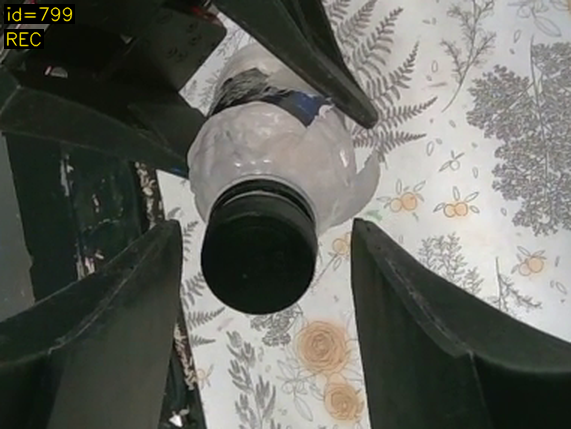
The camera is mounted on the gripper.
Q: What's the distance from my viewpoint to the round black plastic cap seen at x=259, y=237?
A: That's 14.8 centimeters.
